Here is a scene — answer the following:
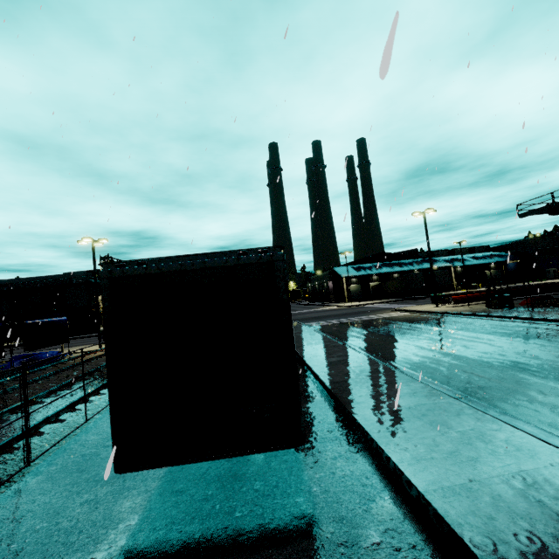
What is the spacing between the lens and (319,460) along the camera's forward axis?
5539mm

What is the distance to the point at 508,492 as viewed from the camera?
363 centimetres

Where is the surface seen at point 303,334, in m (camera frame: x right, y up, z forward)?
(1.68, -3.88, 19.56)

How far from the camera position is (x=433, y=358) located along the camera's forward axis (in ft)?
36.5

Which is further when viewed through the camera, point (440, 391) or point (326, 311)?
point (326, 311)

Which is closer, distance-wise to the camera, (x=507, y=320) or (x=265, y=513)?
(x=265, y=513)

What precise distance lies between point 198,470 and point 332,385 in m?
4.32

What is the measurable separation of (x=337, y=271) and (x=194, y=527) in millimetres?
57730

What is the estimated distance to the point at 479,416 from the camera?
566 centimetres

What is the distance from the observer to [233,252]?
13.4 ft

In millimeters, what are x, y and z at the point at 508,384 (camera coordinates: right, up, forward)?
(6348, -2914, 7738)

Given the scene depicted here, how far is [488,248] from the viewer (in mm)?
76812

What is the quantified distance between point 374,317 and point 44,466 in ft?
86.4

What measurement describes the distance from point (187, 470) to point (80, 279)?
53.6m

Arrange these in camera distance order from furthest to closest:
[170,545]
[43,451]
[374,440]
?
[43,451], [374,440], [170,545]

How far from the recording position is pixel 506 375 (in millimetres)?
8477

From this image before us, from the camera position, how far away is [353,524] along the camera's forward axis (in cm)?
396

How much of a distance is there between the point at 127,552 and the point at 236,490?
1.70 m

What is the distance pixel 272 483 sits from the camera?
502 cm

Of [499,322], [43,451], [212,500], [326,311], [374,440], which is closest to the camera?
[212,500]

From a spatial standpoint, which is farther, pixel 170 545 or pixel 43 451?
pixel 43 451

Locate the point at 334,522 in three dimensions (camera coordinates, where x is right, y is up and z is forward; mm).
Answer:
(785, -3498, 4020)

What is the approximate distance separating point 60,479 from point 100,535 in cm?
236
